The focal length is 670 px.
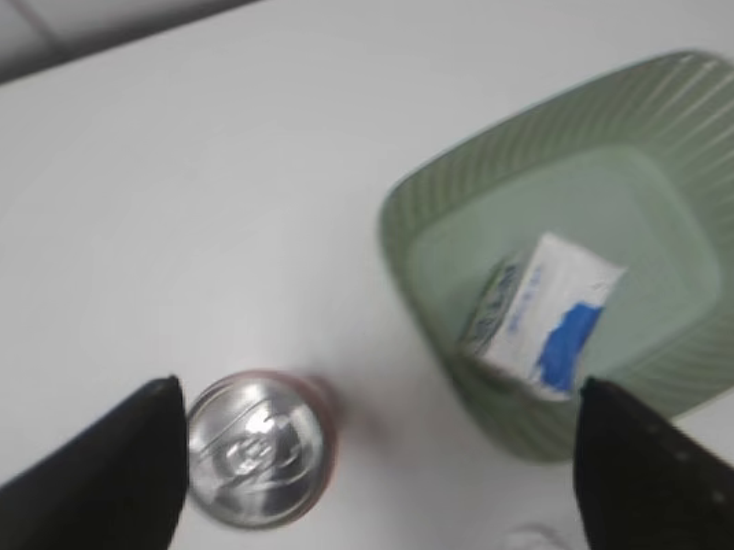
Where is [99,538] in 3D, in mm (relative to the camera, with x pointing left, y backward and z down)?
(34, -89, 34)

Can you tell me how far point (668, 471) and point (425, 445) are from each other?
33.7 centimetres

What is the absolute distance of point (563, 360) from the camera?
14.15 inches

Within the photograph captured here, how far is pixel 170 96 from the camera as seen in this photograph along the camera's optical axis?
1.473ft

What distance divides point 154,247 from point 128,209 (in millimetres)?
31

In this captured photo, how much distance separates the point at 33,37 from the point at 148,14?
0.077m

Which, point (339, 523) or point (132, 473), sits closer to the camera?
point (132, 473)

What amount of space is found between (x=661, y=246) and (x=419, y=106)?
18.0cm

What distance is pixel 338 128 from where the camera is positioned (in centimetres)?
44.8

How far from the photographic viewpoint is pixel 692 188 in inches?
16.77

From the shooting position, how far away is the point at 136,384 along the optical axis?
418 millimetres

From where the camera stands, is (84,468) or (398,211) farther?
(398,211)

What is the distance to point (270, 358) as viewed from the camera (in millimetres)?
422

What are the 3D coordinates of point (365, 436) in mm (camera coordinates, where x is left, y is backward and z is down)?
(1, -416, 98)

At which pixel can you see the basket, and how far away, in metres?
(476, 200), 0.430 metres

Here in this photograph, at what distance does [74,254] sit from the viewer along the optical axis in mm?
429

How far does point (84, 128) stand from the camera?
0.443m

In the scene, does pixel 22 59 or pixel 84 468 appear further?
pixel 22 59
